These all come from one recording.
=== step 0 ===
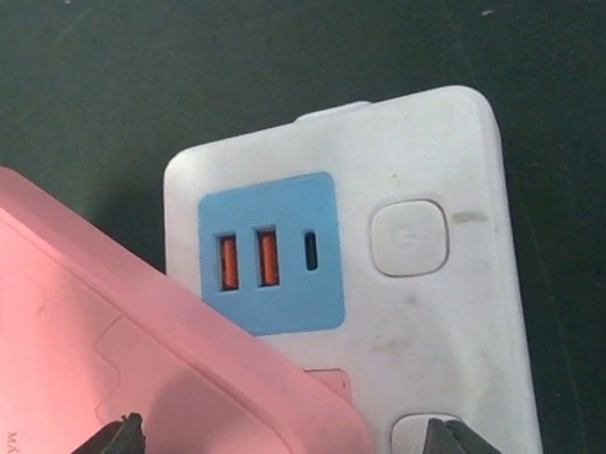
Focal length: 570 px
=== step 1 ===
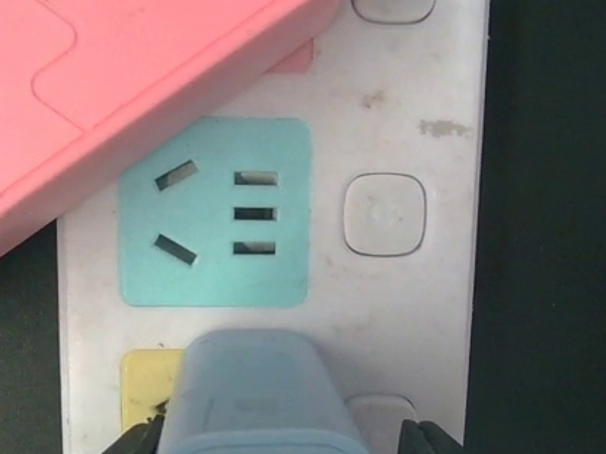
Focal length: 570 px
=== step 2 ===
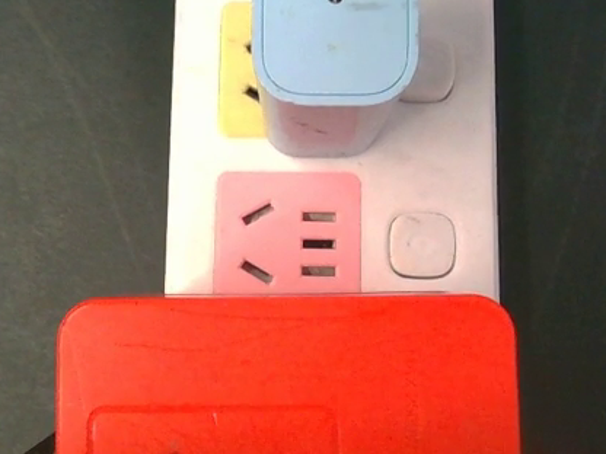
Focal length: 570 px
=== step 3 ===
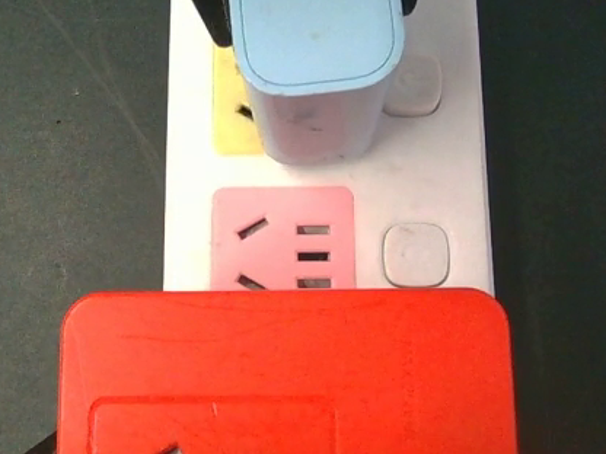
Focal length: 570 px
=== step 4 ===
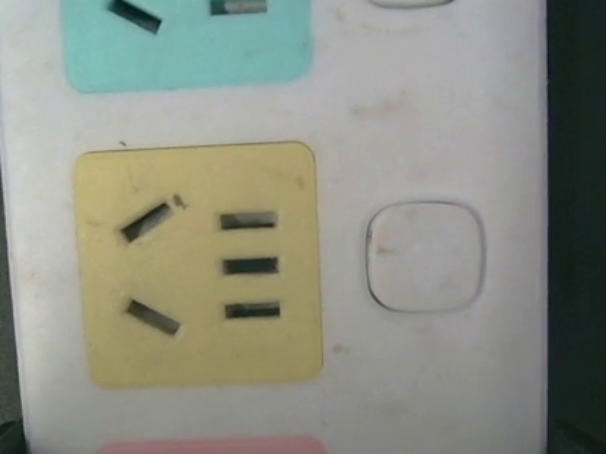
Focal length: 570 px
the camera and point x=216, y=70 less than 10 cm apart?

Yep

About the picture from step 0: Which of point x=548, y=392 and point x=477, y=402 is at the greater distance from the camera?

point x=548, y=392

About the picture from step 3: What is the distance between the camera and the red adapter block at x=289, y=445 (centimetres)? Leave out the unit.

6.9

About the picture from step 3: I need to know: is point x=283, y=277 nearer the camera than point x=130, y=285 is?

Yep

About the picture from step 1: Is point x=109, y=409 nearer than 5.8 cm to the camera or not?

Nope

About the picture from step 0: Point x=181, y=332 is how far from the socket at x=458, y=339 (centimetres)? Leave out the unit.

5.1

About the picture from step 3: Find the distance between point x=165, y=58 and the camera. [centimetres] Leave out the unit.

17.4

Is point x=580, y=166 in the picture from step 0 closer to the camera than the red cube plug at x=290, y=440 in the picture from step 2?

Nope

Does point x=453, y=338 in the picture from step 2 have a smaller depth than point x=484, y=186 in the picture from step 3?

Yep

